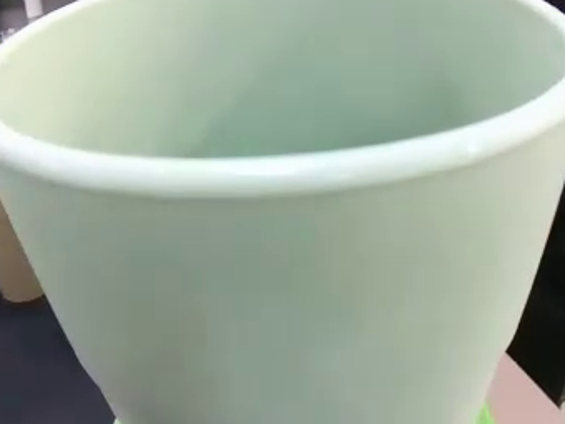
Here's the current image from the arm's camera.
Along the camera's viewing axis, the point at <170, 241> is 5.4 cm out.
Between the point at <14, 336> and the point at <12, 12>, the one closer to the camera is the point at <14, 336>.
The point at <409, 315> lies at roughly 6.1 cm from the camera.
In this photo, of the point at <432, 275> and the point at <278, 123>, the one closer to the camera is the point at <432, 275>.
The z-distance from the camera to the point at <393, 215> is 5.3 cm.
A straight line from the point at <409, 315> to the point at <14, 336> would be 60.1 cm long.
